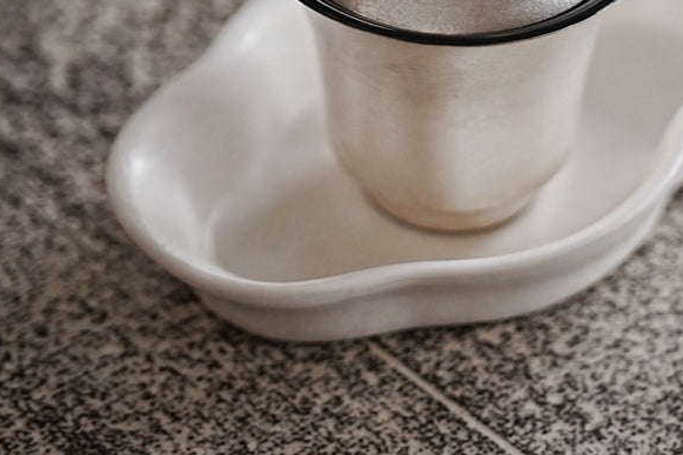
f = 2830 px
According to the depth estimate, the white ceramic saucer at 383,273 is 62.7 cm from the camera.
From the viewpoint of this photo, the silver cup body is 61.1 cm away.
